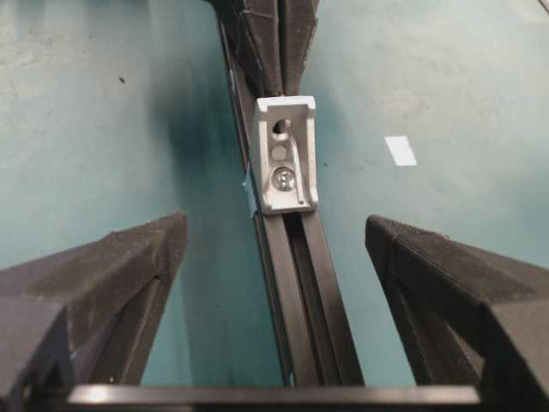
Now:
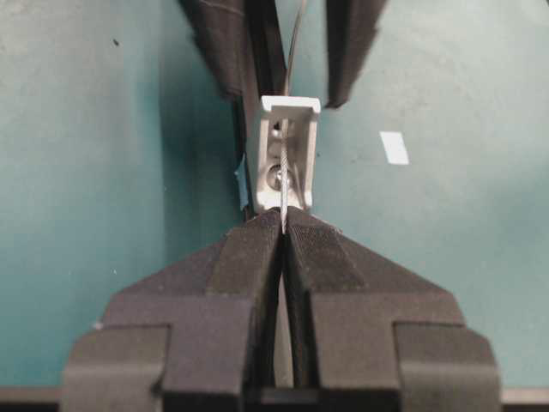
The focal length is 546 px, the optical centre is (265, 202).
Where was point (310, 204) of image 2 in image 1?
[316, 201]
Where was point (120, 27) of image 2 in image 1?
[125, 66]
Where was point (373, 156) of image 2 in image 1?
[380, 160]
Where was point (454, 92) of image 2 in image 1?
[455, 93]
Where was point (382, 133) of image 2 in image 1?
[387, 138]
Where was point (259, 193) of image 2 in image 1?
[265, 194]
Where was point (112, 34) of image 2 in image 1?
[118, 73]
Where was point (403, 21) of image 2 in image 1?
[397, 33]
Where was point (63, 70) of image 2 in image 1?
[74, 109]
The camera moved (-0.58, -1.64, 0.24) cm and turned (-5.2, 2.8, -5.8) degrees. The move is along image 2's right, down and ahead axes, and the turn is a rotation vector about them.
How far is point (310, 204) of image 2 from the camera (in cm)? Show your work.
Match in image 1: (316, 201)
Lens distortion: small
Without the rotation = (316, 201) rotated by (5.2, -2.8, 5.8) degrees = (292, 155)
Parallax in y = 155 - 204 = -49 px
Pixels from centre = 155 - 202 = -47 px
Depth = (focal length * move down - pixels from centre * move ahead) / parallax = (546 * (-1.64) - (-47) * 0.24) / (-49) = (-895.44 - (-11.28)) / (-49) = -884.16 / (-49) = 18.0 cm
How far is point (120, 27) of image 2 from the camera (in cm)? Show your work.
Match in image 1: (125, 66)
Lens distortion: small
Without the rotation = (125, 66) rotated by (5.2, -2.8, 5.8) degrees = (109, -6)
Parallax in y = -6 - 27 = -33 px
Pixels from centre = -6 - 202 = -208 px
Depth = (focal length * move down - pixels from centre * move ahead) / parallax = (546 * (-1.64) - (-208) * 0.24) / (-33) = (-895.44 - (-49.92)) / (-33) = -845.52 / (-33) = 25.6 cm
